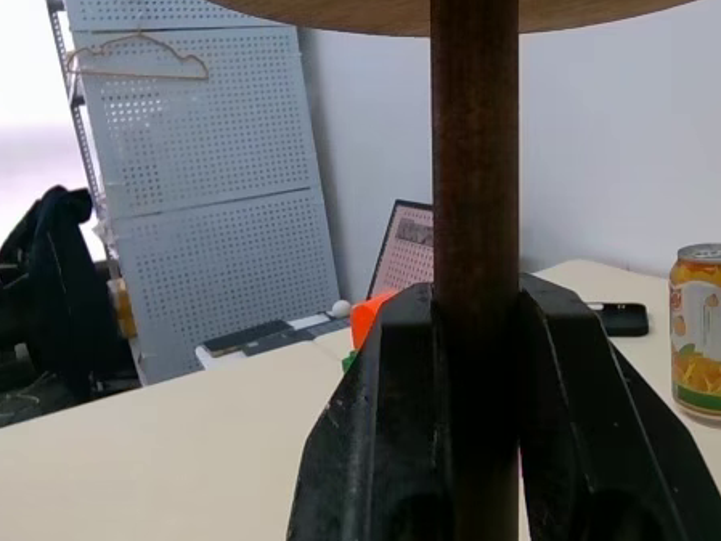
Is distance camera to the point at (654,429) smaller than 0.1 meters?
yep
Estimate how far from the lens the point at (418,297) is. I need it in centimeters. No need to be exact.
About 9 centimeters.
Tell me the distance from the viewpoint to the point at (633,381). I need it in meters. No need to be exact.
The depth is 0.07 meters.
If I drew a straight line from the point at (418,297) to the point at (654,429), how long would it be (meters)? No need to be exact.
I get 0.04 meters.
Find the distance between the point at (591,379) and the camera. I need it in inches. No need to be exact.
Depth: 3 inches.
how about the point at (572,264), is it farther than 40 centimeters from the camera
yep
